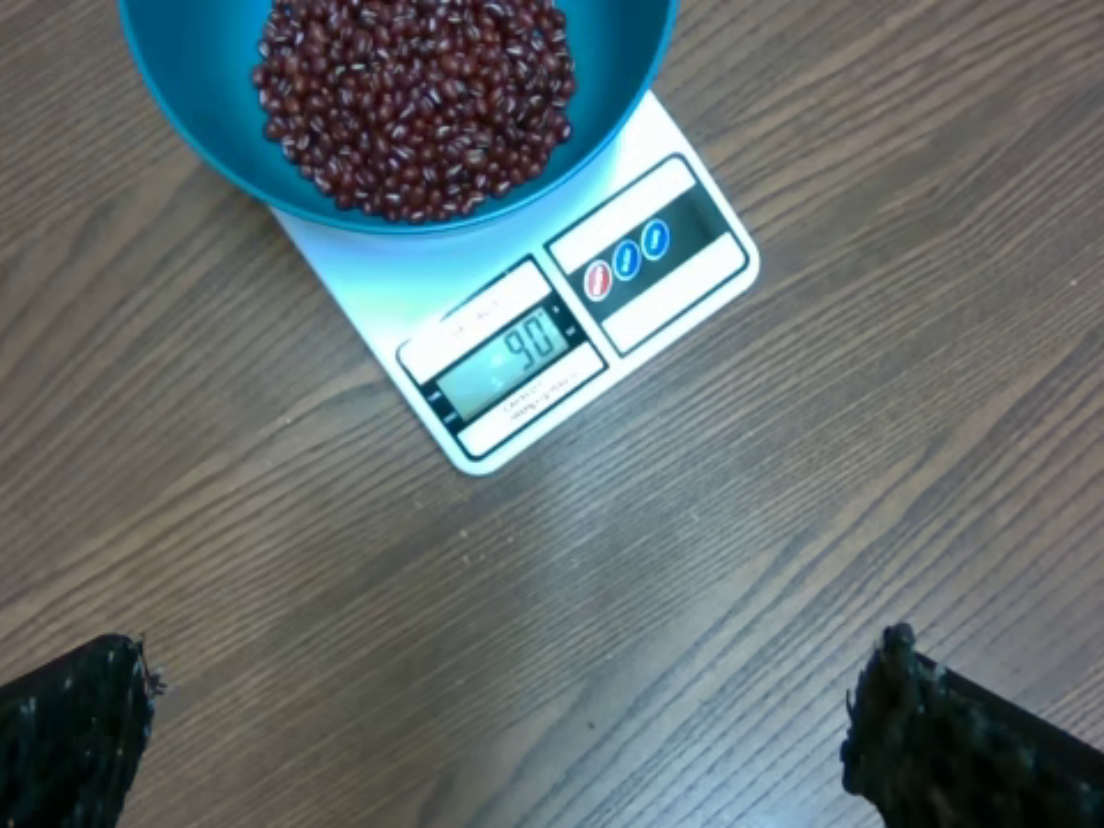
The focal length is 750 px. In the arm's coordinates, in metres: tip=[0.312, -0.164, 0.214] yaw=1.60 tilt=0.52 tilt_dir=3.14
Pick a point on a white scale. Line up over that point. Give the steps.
White scale: pixel (514, 311)
Spot straight below the gripper: (500, 528)
Error right in the image ≈ 0.005 m
Error up in the image ≈ 0.088 m
Image right, in the arm's axes = (cos(yaw), sin(yaw)) = (cos(1.60), sin(1.60)) = (-0.029, 1.000)
Image up, in the arm's axes = (-sin(yaw), cos(yaw)) = (-1.000, -0.029)
Move = error right × image right + error up × image up = 0.005 × (-0.029, 1.000) + 0.088 × (-1.000, -0.029) = (-0.088, 0.002) m
Goal = tip + move = (0.312, -0.164) + (-0.088, 0.002) = (0.224, -0.162) m
Length of the move = √((-0.088)² + 0.002²) = 0.088 m
Lined up to begin with (within 0.02 m)? 0.088 ≥ 0.02, so no
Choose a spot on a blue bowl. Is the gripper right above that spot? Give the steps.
Blue bowl: pixel (192, 35)
Spot straight below the gripper: (500, 528)
Error right in the image ≈ -0.105 m
Error up in the image ≈ 0.169 m
Image right, in the arm's axes = (cos(yaw), sin(yaw)) = (cos(1.60), sin(1.60)) = (-0.029, 1.000)
Image up, in the arm's axes = (-sin(yaw), cos(yaw)) = (-1.000, -0.029)
Move = error right × image right + error up × image up = -0.105 × (-0.029, 1.000) + 0.169 × (-1.000, -0.029) = (-0.166, -0.110) m
Goal = tip + move = (0.312, -0.164) + (-0.166, -0.110) = (0.146, -0.274) m
Length of the move = √((-0.166)² + (-0.110)²) = 0.199 m
Lined up (within 0.02 m)? 0.199 ≥ 0.02, so no
